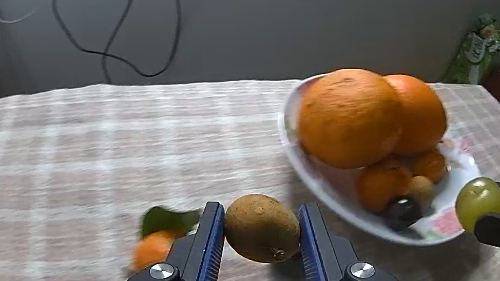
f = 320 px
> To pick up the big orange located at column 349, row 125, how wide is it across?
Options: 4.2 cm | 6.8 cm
6.8 cm
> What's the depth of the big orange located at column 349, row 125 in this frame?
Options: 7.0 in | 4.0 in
7.0 in
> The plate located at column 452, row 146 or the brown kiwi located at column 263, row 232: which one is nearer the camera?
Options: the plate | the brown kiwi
the brown kiwi
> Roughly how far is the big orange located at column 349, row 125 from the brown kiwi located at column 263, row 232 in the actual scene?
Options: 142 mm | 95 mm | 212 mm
95 mm
